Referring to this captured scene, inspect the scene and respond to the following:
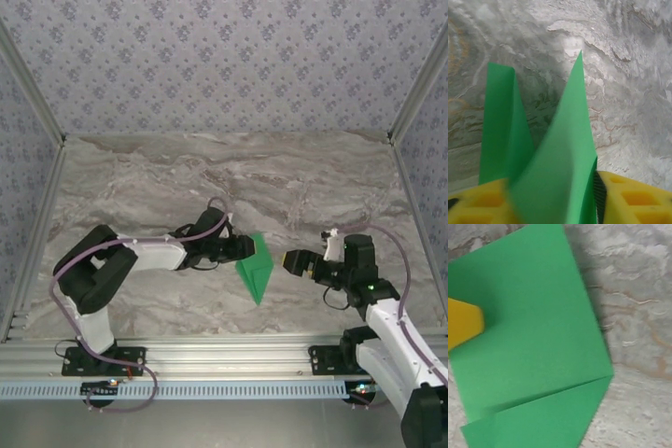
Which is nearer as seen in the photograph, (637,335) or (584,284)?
(637,335)

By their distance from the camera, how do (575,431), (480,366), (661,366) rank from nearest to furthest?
1. (661,366)
2. (575,431)
3. (480,366)

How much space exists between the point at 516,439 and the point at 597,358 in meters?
0.07

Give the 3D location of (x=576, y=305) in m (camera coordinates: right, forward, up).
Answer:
(0.009, 0.200, 0.017)

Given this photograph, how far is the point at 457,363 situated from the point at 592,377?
90mm

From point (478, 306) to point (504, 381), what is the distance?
0.166 feet

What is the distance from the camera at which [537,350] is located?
20.7 cm

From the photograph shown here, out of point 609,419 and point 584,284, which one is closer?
point 609,419

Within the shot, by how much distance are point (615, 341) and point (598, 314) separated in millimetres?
20

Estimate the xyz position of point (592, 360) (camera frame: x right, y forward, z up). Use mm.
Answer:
(18, 196, -14)

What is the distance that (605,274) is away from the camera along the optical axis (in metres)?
0.21

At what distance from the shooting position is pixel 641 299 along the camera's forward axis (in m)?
0.19

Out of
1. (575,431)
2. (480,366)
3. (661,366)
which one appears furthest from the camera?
(480,366)

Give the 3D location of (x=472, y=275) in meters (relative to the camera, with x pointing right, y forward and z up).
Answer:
(-0.056, 0.221, 0.039)

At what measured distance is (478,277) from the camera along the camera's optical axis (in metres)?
0.22

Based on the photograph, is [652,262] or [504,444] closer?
[652,262]

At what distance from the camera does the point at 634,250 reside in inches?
7.74

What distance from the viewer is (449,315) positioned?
182 millimetres

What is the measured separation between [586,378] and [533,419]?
4.1cm

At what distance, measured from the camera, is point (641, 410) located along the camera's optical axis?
0.580ft

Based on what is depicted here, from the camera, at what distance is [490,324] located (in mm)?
217

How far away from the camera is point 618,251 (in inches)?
8.02

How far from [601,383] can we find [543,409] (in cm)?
3.8
